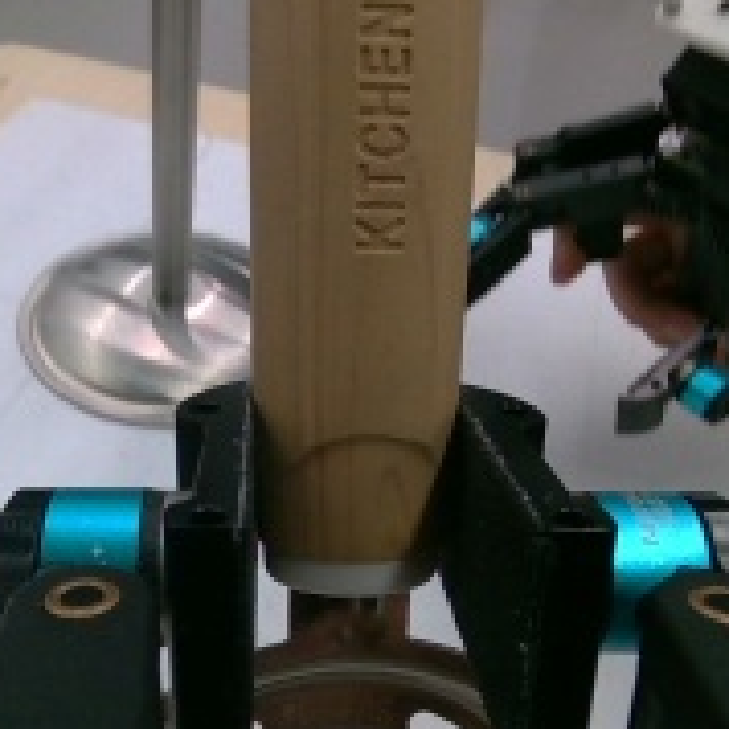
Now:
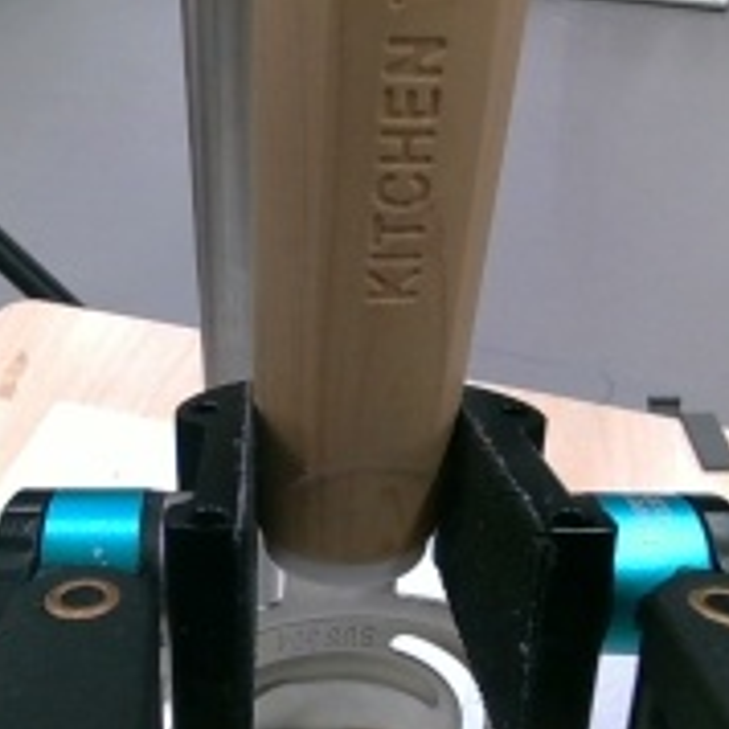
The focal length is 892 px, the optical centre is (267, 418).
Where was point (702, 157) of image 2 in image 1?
hidden
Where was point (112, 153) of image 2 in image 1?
[98, 53]
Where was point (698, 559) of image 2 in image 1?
on the gripper
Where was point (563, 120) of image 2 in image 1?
[532, 66]
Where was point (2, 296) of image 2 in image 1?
out of view
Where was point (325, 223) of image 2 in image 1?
moved
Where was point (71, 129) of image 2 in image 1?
[60, 28]
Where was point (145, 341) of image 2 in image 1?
[114, 81]
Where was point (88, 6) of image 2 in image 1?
out of view
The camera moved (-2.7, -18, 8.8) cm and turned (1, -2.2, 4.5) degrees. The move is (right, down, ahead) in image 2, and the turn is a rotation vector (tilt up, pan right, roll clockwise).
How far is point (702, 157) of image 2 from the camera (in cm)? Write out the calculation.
Same point in image 1: hidden, so can't triangulate
Depth: about 195.7 cm
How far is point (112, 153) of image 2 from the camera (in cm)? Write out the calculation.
Same point in image 1: (98, 53)
Lens distortion: small
Corrected for the turn = (98, 53) rotated by (-1, 2.2, -4.5) degrees = (107, 86)
Parallax in y = 86 - 153 = -67 px
Pixels from centre = 86 - 418 = -332 px
Depth = (focal length * move down - pixels from centre * move ahead) / parallax = (892 * (-18) - (-332) * 8.8) / (-67) = (-16056 - (-2921.6)) / (-67) = -13134.4 / (-67) = 196.0 cm
